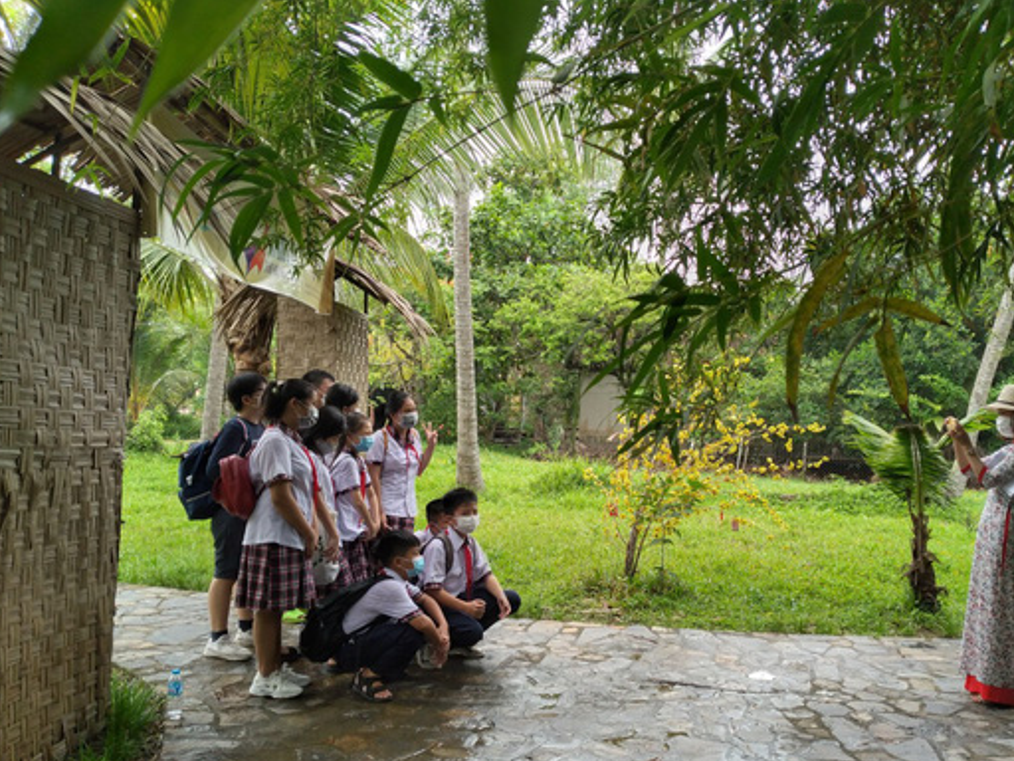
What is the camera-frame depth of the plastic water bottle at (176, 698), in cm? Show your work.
Edges: (175, 668), (174, 722)
Physical size parallel to the image plane ≈ 25.6 cm
Size in pixels = √((175 - 174)² + (722 - 668)²) = 54 px
Focal length ≈ 840 px
Distance from the camera = focal length · physical size / size in pixels = 840 · 25.6 / 54 = 398.2 cm
